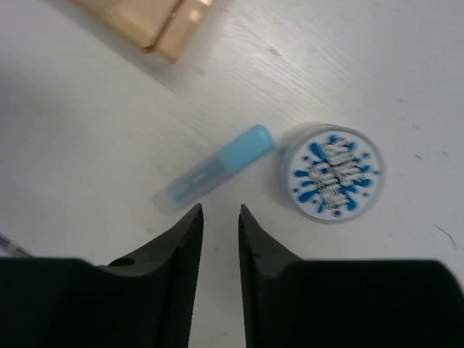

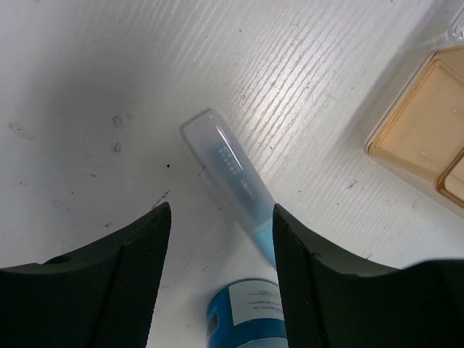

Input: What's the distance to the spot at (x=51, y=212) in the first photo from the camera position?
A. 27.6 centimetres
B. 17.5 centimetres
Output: A.
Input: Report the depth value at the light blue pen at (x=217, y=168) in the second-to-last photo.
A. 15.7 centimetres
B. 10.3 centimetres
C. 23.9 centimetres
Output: C.
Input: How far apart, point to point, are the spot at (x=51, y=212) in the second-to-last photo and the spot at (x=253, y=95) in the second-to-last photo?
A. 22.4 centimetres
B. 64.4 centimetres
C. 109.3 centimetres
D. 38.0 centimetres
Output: A.
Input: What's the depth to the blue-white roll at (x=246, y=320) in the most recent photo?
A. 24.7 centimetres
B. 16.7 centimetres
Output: B.
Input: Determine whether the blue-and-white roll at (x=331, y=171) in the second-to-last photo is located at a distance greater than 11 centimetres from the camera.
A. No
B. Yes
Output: B.
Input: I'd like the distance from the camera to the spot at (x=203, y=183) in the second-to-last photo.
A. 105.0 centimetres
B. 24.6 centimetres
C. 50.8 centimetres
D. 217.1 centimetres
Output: B.
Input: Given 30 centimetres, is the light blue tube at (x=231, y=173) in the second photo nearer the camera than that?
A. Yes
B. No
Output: A.
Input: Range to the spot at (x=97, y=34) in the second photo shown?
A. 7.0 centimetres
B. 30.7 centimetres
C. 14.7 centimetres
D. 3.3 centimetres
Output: C.
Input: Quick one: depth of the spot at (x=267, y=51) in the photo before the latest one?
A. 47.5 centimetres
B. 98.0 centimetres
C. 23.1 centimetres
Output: C.
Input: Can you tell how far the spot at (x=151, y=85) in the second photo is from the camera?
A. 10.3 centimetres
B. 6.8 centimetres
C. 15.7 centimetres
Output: C.
